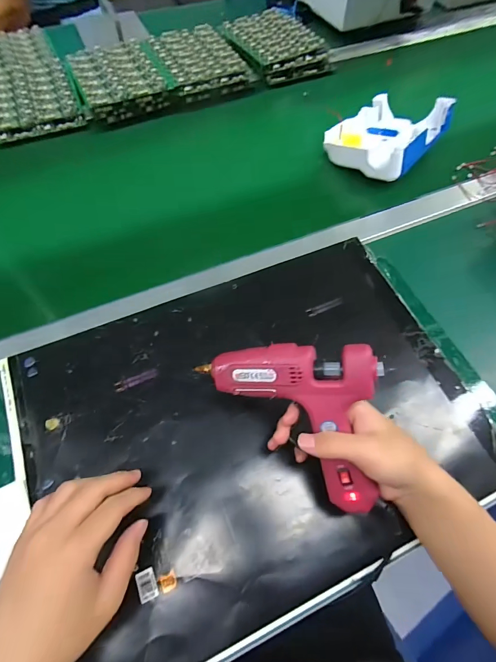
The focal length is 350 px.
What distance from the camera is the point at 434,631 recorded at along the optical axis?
2.737 ft

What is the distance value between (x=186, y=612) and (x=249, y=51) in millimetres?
882

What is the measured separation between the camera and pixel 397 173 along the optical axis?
1.707 feet

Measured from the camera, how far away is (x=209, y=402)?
392 millimetres

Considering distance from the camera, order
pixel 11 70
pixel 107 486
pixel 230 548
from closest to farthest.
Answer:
pixel 107 486, pixel 230 548, pixel 11 70

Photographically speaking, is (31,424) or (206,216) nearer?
(31,424)

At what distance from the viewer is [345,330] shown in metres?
0.453

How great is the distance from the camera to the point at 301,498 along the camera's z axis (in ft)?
1.196

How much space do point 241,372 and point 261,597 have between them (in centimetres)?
20.9

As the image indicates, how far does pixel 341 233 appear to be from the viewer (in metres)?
0.510

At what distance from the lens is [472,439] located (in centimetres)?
38.6

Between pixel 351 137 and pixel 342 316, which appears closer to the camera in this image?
pixel 342 316

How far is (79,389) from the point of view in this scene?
0.403 meters

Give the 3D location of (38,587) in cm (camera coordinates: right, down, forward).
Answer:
(-12.8, 15.6, 21.3)

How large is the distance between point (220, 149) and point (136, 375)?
36.6 centimetres

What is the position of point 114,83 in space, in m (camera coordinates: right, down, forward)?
(-0.234, -0.433, 0.614)

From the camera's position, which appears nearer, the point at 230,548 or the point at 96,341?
the point at 230,548

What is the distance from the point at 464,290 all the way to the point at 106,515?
1.635 ft

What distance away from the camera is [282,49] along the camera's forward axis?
0.679 meters

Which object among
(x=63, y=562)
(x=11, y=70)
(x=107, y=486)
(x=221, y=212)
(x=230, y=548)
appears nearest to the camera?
(x=63, y=562)

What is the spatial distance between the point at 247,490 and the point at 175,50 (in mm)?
792

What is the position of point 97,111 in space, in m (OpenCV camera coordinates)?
(-0.256, -0.374, 0.597)

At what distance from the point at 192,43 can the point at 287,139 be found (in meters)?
0.336
